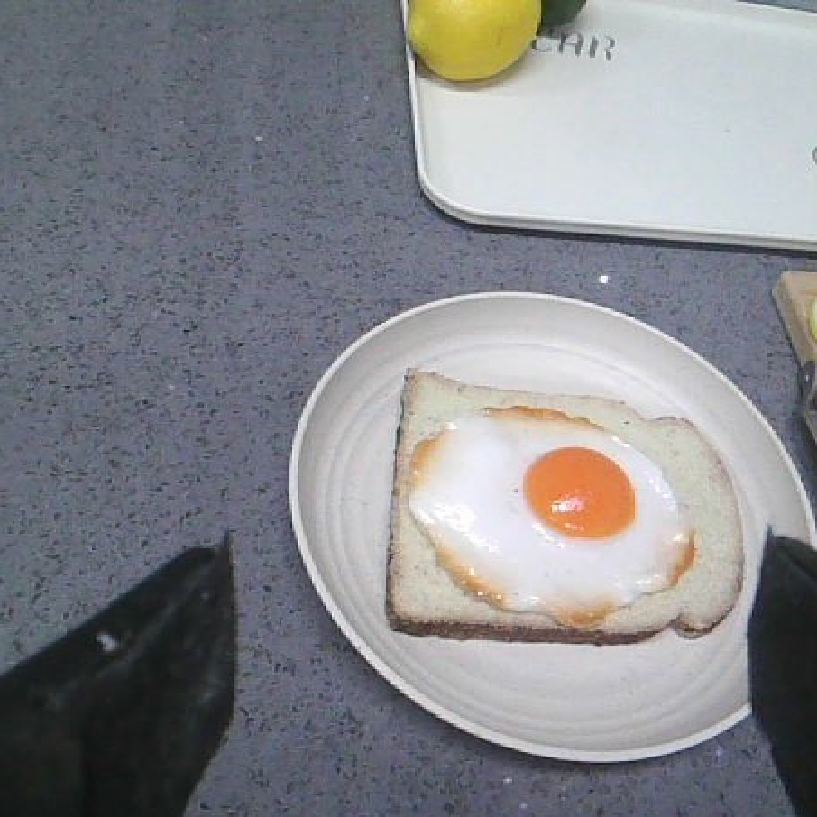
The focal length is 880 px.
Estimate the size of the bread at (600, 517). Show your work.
Real size ≈ 13.3 cm
Edges: (391, 500), (740, 529)
Apparent size = √((740 − 391)² + (529 − 500)²) = 350 px
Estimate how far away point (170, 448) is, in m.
0.331
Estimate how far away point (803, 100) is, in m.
0.590
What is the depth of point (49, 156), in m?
0.418
